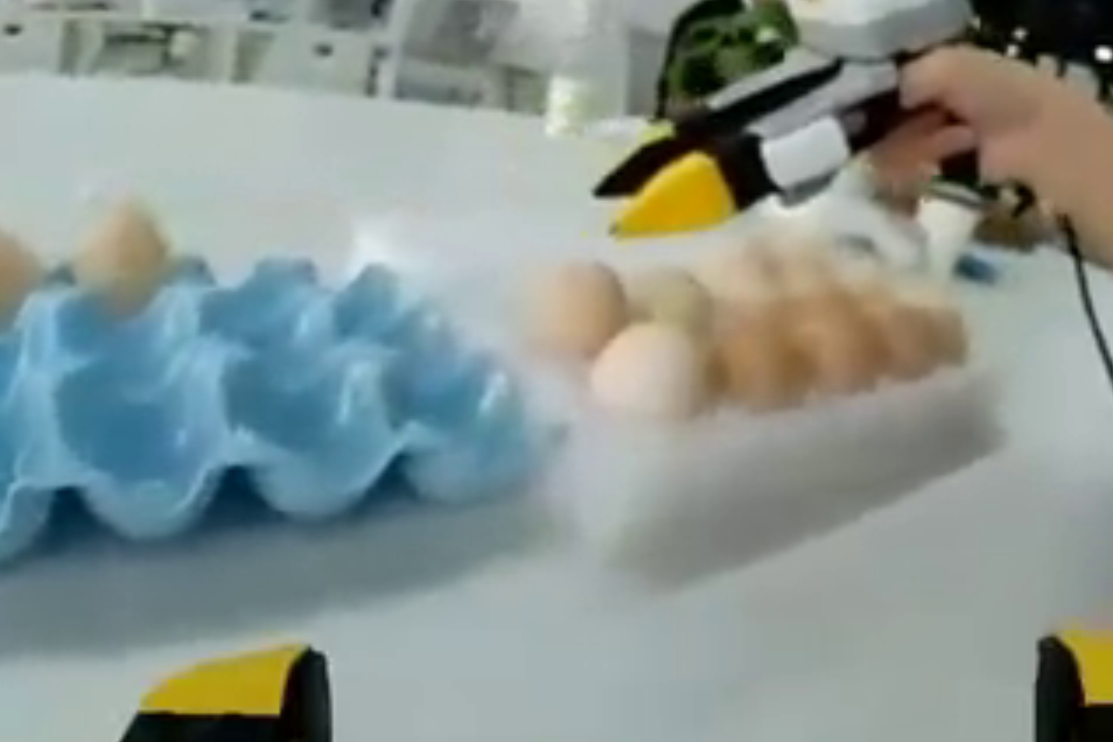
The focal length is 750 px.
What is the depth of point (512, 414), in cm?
22.0
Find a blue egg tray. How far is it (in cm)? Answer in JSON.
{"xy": [288, 390], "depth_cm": 19.2}
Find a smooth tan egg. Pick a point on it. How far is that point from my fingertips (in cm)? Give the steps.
Where the fingertips would meet: pixel (654, 591), depth ≈ 12.4 cm
Smooth tan egg: pixel (649, 376), depth ≈ 23.3 cm
Forward = object depth - fingertip depth = 23.3 - 12.4 = 10.9 cm
Right of the fingertips ≈ -0.4 cm
Down from the fingertips ≈ -2.8 cm
Distance = √(forward² + right² + down²) = √(10.9² + (-0.4)² + (-2.8)²) = 11.3 cm
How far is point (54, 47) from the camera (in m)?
1.710
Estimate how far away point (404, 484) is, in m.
0.217
